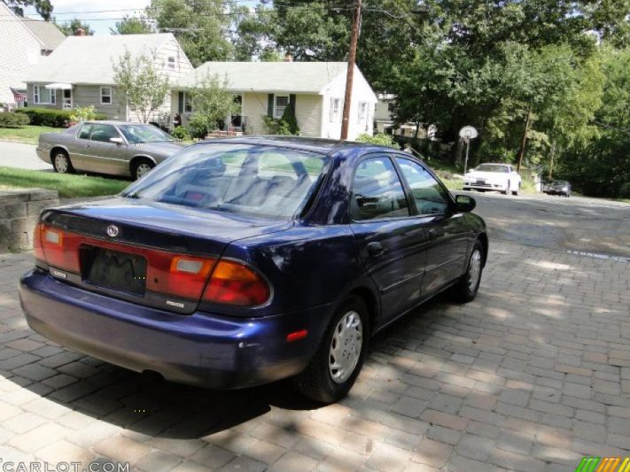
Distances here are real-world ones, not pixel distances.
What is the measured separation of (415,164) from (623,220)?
11323 mm

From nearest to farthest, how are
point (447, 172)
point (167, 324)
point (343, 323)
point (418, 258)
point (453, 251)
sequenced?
point (167, 324), point (343, 323), point (418, 258), point (453, 251), point (447, 172)

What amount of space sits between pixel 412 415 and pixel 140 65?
121 feet

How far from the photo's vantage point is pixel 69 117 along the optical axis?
104 feet

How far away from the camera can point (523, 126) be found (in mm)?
43827

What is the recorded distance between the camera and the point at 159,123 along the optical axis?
3640 centimetres

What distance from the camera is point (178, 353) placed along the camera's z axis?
2755 mm

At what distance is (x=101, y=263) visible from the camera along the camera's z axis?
10.1 feet

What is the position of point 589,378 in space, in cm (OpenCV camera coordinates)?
(211, 110, 429)

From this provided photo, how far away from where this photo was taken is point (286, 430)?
321 cm

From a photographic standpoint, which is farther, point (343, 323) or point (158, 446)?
point (343, 323)

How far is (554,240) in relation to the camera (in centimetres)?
1066

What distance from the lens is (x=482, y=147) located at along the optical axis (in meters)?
43.8

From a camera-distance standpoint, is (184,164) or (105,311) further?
(184,164)

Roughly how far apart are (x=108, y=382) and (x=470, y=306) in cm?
385

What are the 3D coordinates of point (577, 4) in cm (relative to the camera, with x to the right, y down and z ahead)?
(1685, -1487, 3576)

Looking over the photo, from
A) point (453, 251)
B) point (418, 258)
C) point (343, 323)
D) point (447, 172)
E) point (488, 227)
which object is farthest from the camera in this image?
point (447, 172)

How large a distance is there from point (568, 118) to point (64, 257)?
156 ft

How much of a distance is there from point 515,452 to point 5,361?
3305mm

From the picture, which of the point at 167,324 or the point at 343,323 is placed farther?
the point at 343,323

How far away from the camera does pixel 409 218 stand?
172 inches

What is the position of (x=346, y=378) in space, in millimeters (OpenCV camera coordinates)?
(206, 925, 3612)

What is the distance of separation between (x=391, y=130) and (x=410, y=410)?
45.2 meters
